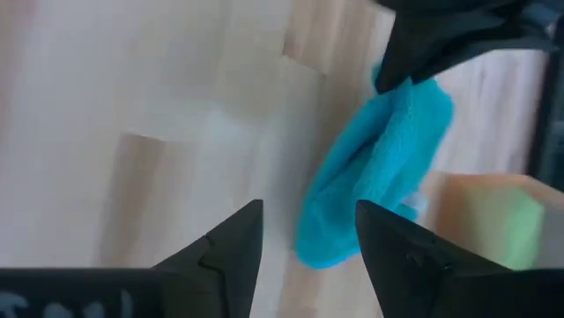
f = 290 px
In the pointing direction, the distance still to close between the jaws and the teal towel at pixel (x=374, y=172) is 4.8 cm.
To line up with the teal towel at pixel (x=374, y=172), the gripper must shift right.
